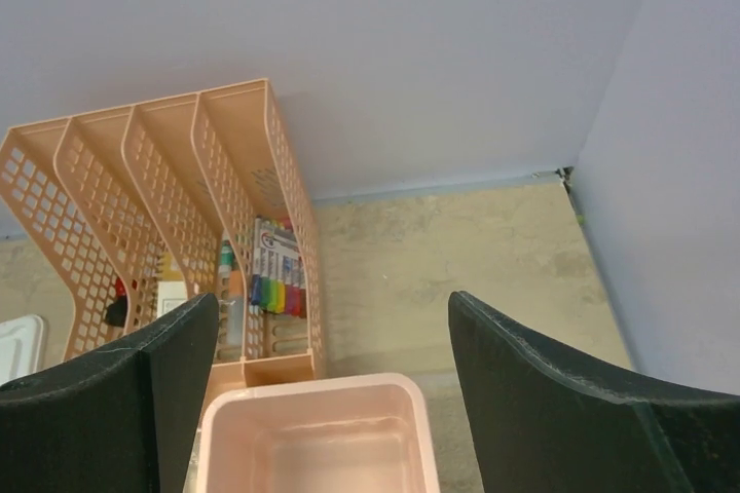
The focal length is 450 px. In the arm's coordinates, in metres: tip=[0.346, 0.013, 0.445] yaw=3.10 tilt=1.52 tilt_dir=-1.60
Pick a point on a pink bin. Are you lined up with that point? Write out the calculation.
Pink bin: at (324, 435)
Spot straight below the gripper: (404, 489)
Error right in the picture ≈ -0.092 m
Error up in the picture ≈ 0.060 m
Picture right, in the arm's axes = (cos(yaw), sin(yaw)) = (cos(3.10), sin(3.10)) = (-0.999, 0.042)
Picture up, in the arm's axes = (-sin(yaw), cos(yaw)) = (-0.042, -0.999)
Move = error right × picture right + error up × picture up = -0.092 × (-0.999, 0.042) + 0.060 × (-0.042, -0.999) = (0.089, -0.064) m
Target = tip + move = (0.346, 0.013) + (0.089, -0.064) = (0.435, -0.051) m
Distance to move = √(0.089² + (-0.064)²) = 0.110 m
Lined up (within 0.02 m)? 0.110 ≥ 0.02, so no
